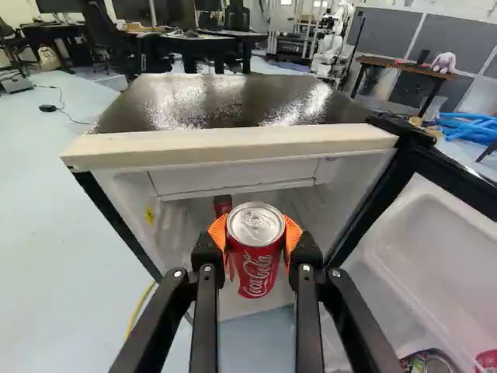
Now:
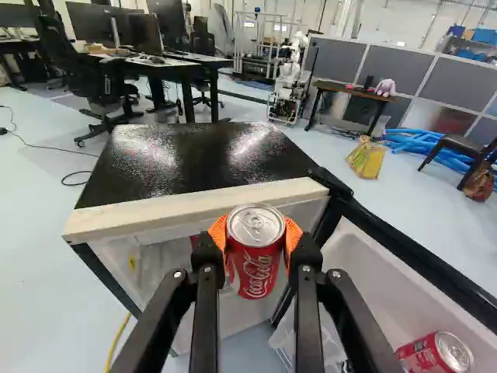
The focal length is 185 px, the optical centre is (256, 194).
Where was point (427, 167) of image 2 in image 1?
[487, 158]
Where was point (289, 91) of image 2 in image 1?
[328, 68]
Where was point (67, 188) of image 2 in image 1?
hidden
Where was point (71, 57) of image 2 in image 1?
[110, 33]
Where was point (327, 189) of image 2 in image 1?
[395, 137]
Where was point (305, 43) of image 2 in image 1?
[350, 13]
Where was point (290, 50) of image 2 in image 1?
[332, 19]
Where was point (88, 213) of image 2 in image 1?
[95, 139]
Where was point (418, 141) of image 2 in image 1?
[478, 127]
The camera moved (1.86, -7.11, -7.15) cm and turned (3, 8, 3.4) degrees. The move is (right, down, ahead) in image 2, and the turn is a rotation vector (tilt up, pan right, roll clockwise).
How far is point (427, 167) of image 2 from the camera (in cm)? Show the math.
In image 1: (487, 158)
Lens distortion: too large to triangulate
Depth by eye: about 239.9 cm
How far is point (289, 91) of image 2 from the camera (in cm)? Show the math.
In image 1: (328, 68)
Lens distortion: small
With the camera's turn undone = (328, 68) rotated by (-3, -8, -3.4) degrees = (291, 83)
Parallax in y = 83 - 91 = -8 px, too small to triangulate
Depth by eye: about 272.5 cm
